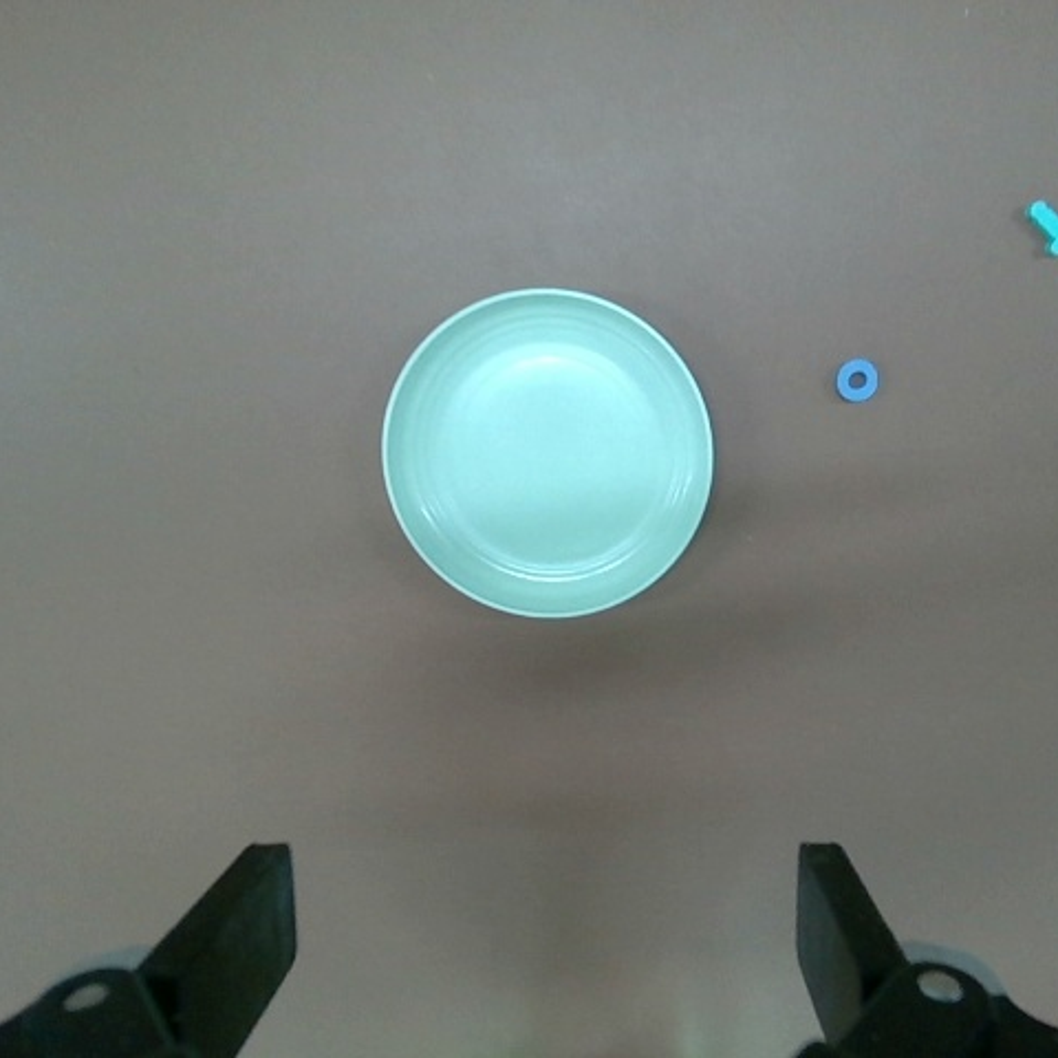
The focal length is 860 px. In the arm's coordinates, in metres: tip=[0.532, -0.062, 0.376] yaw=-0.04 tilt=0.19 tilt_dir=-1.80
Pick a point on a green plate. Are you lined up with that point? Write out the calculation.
Green plate: pixel (547, 435)
Going straight down, the gripper lands at: (606, 470)
Error right in the image ≈ -0.036 m
Error up in the image ≈ 0.023 m
Image right, in the arm's axes = (cos(yaw), sin(yaw)) = (cos(-0.04), sin(-0.04)) = (0.999, -0.040)
Image up, in the arm's axes = (-sin(yaw), cos(yaw)) = (0.040, 0.999)
Move = error right × image right + error up × image up = -0.036 × (0.999, -0.040) + 0.023 × (0.040, 0.999) = (-0.035, 0.024) m
New position = tip + move = (0.532, -0.062) + (-0.035, 0.024) = (0.497, -0.038) m
Distance to move = √((-0.035)² + 0.024²) = 0.042 m
Lined up (within 0.02 m)? 0.042 ≥ 0.02, so no
